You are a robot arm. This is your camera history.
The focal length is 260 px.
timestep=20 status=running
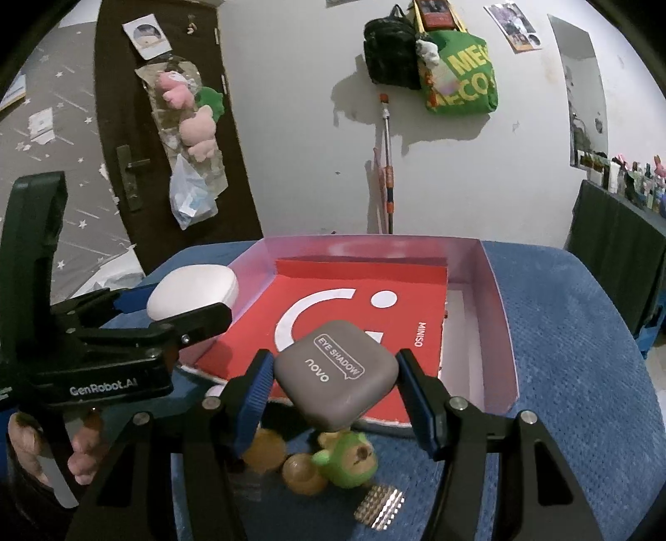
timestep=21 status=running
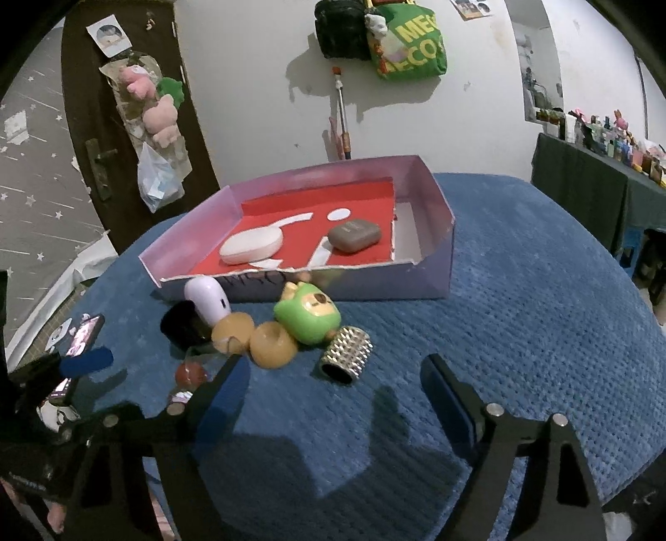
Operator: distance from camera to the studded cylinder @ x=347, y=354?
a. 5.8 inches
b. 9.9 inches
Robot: a
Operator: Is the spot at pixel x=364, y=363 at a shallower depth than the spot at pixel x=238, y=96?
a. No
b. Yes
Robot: b
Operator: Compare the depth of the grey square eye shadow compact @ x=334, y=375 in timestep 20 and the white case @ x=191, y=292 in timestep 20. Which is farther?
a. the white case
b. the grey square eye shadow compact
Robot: a
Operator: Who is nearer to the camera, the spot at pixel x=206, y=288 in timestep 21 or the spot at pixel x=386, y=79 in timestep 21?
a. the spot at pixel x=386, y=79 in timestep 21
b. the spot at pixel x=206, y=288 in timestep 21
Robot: b
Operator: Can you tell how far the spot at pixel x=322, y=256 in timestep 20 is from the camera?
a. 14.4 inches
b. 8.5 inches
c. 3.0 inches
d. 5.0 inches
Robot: a
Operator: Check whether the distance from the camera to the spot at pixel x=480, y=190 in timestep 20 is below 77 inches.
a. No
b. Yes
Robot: b
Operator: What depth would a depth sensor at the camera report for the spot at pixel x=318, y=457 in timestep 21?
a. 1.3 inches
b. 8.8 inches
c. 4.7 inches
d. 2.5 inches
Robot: c
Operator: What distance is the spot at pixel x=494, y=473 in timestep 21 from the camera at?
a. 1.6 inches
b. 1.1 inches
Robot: a
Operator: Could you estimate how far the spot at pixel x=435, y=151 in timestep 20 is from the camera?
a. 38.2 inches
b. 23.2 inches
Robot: a
